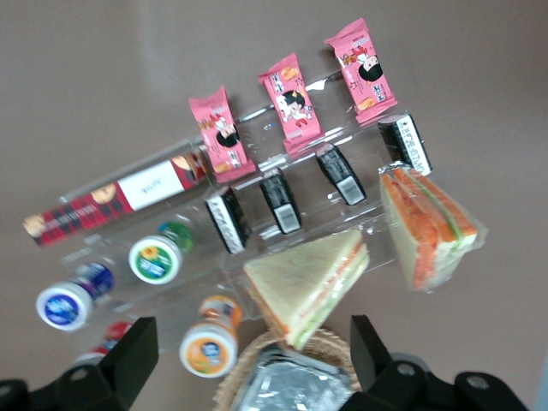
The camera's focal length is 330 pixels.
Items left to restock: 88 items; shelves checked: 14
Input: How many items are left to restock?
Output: 88 items
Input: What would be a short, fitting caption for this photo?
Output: Robot gripper above a clear snack display
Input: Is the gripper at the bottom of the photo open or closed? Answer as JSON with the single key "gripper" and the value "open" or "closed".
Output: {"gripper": "open"}
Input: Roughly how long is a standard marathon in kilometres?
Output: About 42 kilometres
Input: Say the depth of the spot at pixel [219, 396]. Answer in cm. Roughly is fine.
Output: 55
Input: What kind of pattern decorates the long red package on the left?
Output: A red and black plaid check
